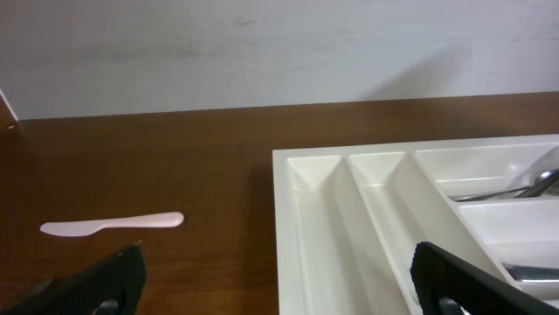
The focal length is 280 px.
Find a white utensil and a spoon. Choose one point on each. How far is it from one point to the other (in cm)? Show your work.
White utensil: pixel (169, 219), depth ≈ 34.1 cm
Spoon: pixel (505, 192), depth ≈ 36.0 cm
Offset across the image ≈ 42.3 cm
Depth offset = 36.0 − 34.1 = 1.9 cm
Total distance = √(offset across the image² + depth offset²) = √(42.3² + 1.9²) = 42.3 cm
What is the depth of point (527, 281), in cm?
25.9
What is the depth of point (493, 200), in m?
0.291
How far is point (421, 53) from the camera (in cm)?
57.4
